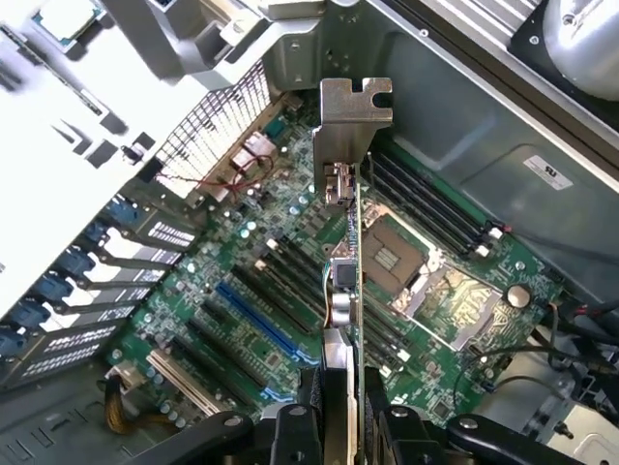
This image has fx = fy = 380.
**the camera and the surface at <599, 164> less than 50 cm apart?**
yep

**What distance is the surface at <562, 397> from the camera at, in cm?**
Looks like 33.9 cm.

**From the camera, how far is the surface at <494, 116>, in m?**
Depth: 0.225 m.

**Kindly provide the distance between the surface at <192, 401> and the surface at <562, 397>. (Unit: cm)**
Straight line: 33.1 cm.

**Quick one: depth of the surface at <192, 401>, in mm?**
Close to 333 mm.

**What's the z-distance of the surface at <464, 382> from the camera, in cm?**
It's about 33.4 cm away.

